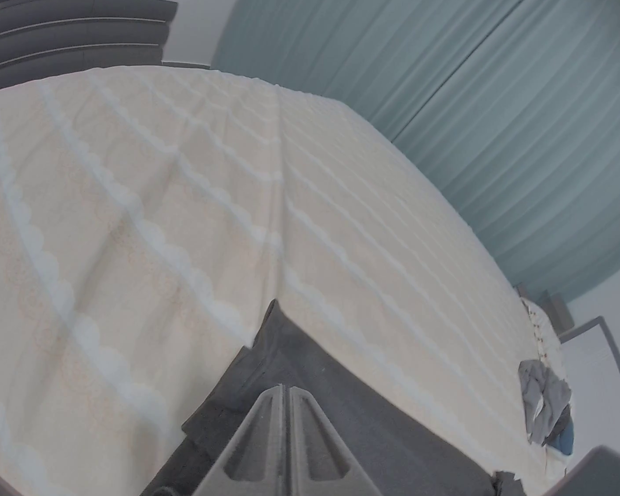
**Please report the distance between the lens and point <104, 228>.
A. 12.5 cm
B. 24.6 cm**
A

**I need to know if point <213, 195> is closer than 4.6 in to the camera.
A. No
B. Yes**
A

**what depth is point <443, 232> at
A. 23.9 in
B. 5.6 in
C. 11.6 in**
A

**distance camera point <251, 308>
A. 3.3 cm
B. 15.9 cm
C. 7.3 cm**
B

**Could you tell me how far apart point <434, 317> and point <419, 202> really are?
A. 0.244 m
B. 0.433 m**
B

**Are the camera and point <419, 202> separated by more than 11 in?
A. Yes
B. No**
A

